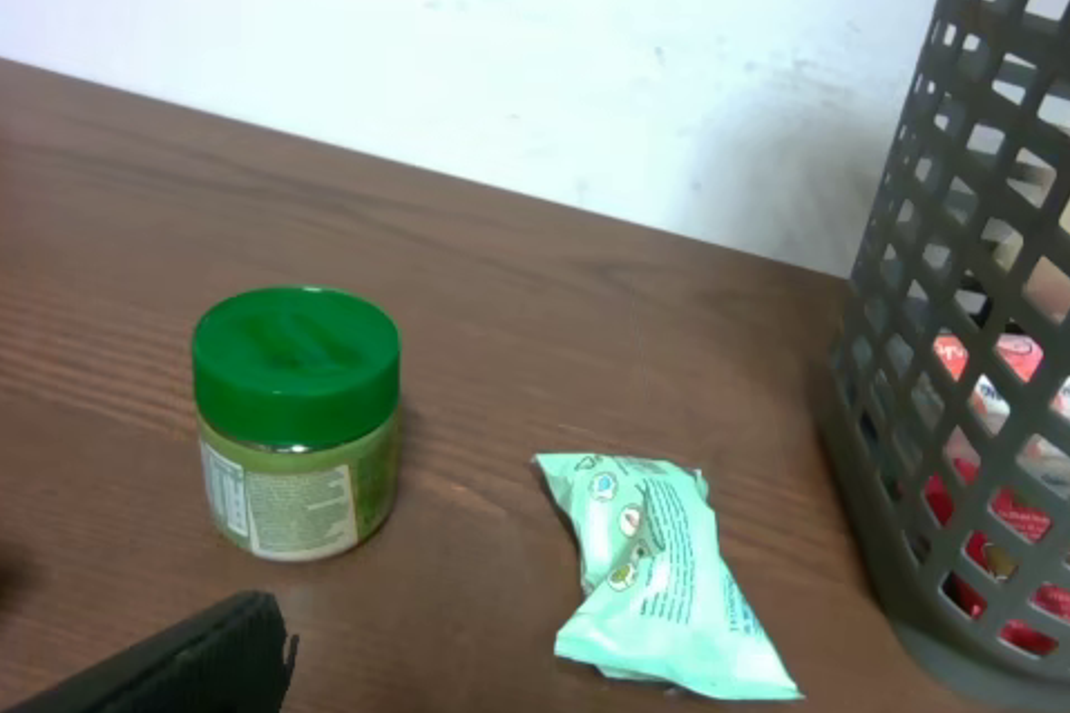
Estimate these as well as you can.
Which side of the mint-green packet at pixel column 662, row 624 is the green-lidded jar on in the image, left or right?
left
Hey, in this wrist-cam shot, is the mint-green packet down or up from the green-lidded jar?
down
